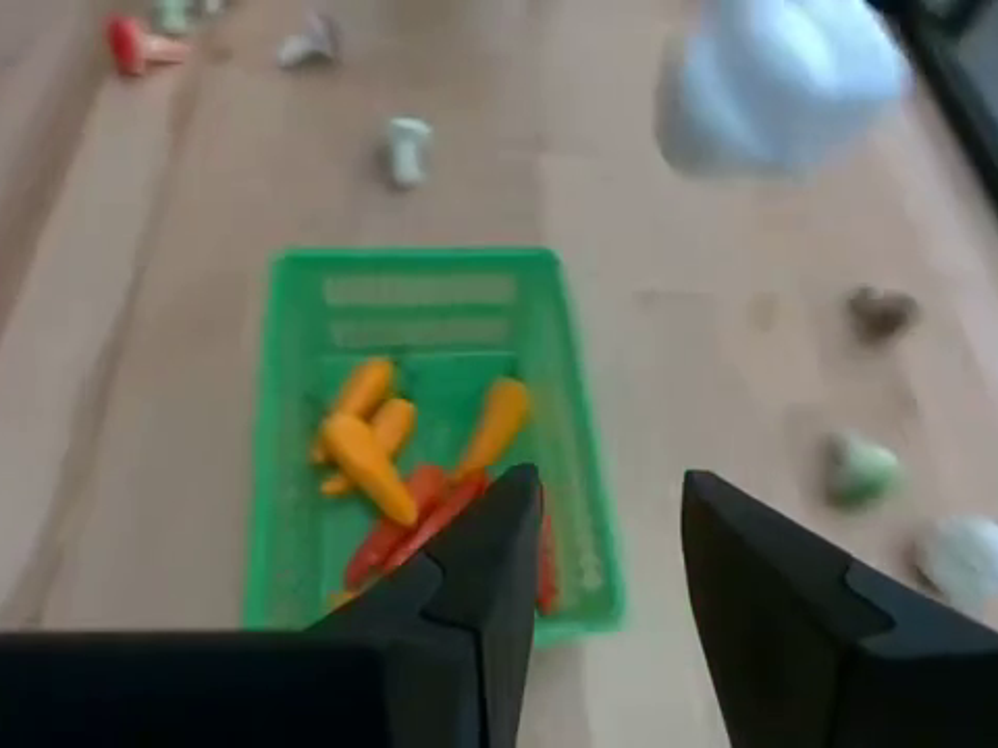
Input: If the image's left-right axis were reversed, which side of the red mushroom located at (x=142, y=50) would the small mushroom located at (x=410, y=131) be on: left or right?
Output: left
Input: Sorting the image centre and the red mushroom located at (x=142, y=50) by x ascending, which comes first, the centre or the object?
Output: the object
